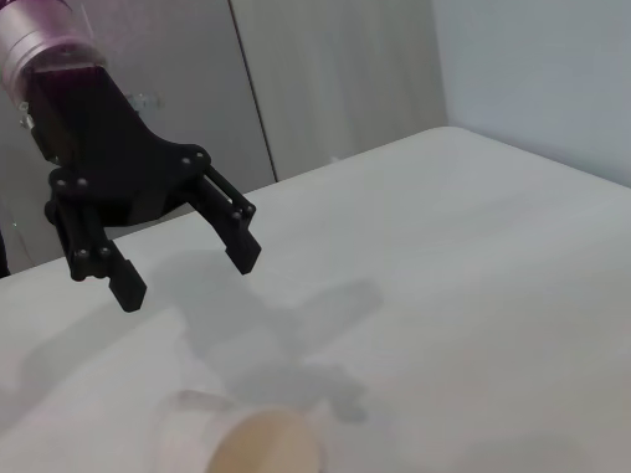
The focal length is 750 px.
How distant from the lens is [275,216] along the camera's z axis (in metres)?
0.77

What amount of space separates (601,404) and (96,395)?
1.112 feet

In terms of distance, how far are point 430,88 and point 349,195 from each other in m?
0.56

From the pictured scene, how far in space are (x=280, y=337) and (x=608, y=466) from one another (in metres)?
0.25

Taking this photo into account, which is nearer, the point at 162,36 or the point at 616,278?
the point at 616,278

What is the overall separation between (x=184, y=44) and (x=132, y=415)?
1.56 metres

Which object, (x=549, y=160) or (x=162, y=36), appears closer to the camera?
(x=549, y=160)

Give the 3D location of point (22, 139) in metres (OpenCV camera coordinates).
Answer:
(-0.721, -0.239, 1.871)

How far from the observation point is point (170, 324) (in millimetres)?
611

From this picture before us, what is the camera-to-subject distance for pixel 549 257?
60.0cm

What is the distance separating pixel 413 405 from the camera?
467mm

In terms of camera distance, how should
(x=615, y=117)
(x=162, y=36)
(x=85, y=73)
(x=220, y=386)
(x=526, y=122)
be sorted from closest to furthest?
(x=85, y=73)
(x=220, y=386)
(x=615, y=117)
(x=526, y=122)
(x=162, y=36)

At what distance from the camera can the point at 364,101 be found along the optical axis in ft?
4.91

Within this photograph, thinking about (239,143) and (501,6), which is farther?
(239,143)

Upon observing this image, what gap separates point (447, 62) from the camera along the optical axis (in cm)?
90.6

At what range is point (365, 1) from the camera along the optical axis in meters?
1.35

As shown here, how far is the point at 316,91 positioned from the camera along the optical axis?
1.69 m

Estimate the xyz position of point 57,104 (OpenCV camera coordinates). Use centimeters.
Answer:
(-13.3, -6.8, 39.1)

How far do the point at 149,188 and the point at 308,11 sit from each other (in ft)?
4.15

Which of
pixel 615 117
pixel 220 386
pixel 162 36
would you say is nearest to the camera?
pixel 220 386

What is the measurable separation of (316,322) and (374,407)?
0.387ft

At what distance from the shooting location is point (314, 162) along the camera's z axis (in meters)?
1.85

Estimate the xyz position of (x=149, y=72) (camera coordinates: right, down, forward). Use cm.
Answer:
(-42.4, -41.9, 193.7)
